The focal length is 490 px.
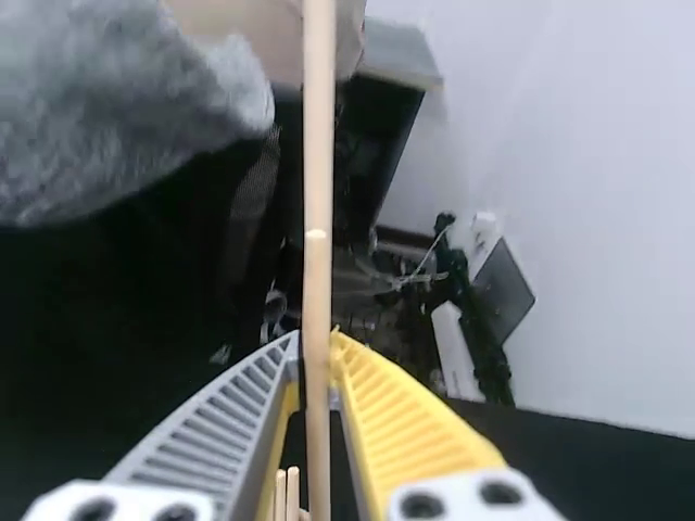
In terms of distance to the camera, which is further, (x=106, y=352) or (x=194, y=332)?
(x=194, y=332)

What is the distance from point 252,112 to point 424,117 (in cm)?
123.8

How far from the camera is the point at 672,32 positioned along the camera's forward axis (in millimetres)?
857

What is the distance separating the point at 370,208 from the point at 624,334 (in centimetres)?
90.4

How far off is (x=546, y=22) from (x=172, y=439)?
1.40 metres

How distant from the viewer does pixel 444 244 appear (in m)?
1.62

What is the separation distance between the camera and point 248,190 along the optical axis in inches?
21.39

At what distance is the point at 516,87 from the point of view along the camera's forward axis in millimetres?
1328

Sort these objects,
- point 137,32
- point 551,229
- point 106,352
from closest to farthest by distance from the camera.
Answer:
1. point 137,32
2. point 106,352
3. point 551,229

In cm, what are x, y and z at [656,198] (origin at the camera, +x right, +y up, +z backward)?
(55.2, 9.6, -85.3)

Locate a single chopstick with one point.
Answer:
(317, 163)

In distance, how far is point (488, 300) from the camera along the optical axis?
1349mm

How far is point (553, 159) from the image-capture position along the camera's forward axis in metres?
1.14

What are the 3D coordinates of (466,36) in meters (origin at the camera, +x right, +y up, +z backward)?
(0.347, 0.576, -1.314)

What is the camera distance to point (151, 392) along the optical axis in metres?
0.40

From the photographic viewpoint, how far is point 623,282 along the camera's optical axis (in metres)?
0.90

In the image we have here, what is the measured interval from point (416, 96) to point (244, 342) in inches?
36.38

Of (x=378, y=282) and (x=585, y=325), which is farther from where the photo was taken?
(x=378, y=282)
